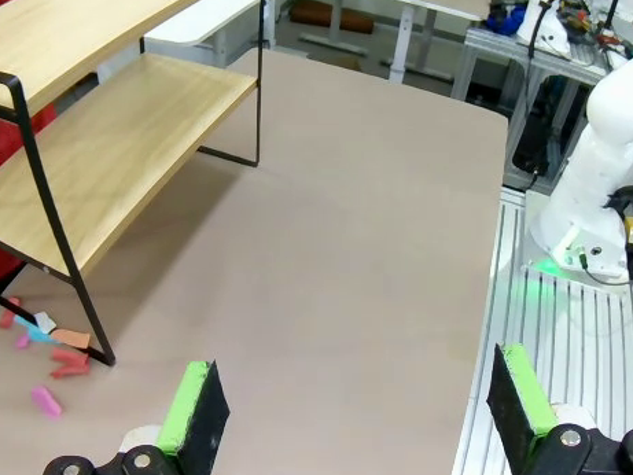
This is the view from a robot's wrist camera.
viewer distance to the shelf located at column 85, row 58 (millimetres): 335
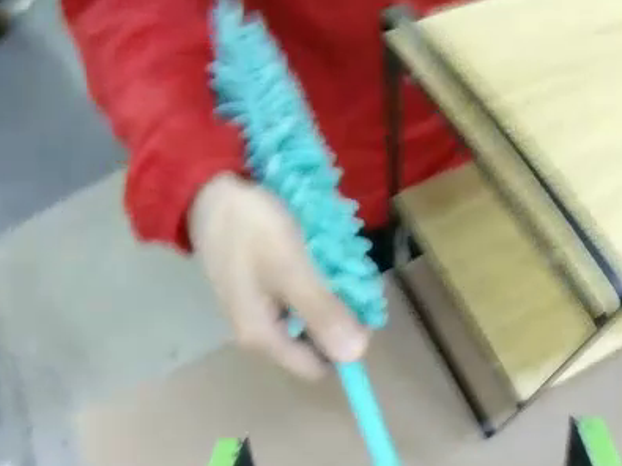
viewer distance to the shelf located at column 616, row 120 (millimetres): 265
